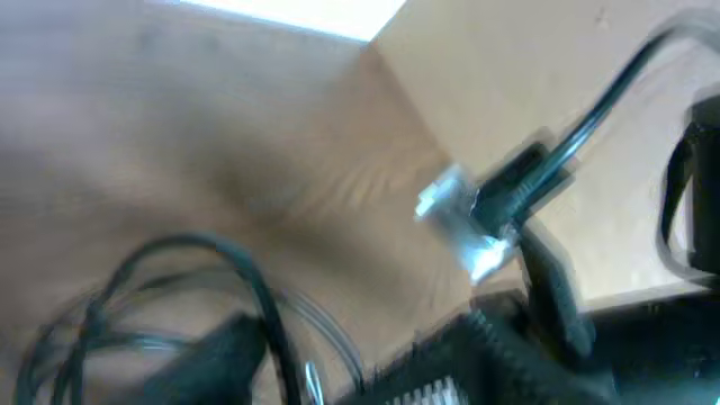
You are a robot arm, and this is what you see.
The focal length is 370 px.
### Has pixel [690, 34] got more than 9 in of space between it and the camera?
Yes

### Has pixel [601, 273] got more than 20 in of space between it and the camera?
Yes

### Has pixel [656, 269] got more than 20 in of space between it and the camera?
Yes

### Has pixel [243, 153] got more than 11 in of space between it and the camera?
Yes

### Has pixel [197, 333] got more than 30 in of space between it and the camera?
No

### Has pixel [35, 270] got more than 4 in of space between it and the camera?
Yes

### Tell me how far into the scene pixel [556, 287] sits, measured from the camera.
About 5.3 in

